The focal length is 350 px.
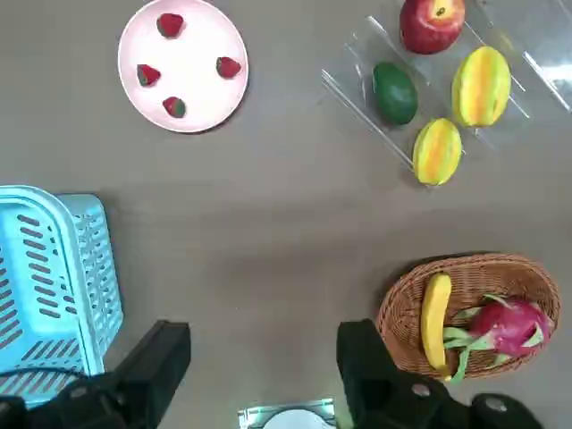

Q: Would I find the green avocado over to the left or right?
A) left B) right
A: B
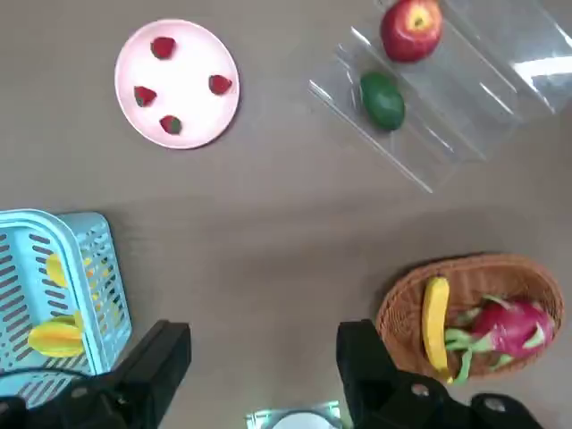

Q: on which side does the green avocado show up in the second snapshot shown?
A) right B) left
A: A
